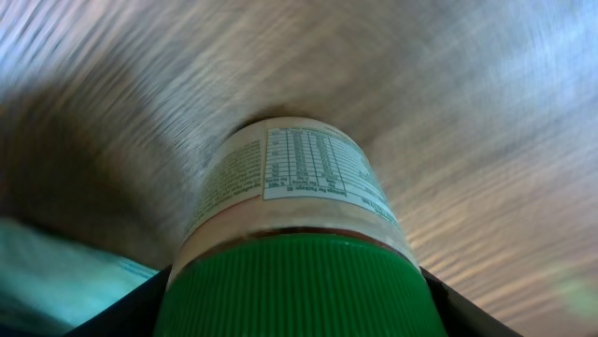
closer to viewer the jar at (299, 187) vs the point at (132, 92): The jar at (299, 187).
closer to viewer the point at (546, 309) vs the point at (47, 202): The point at (47, 202).
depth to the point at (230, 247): 6.5 centimetres.
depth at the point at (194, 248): 7.2 centimetres.
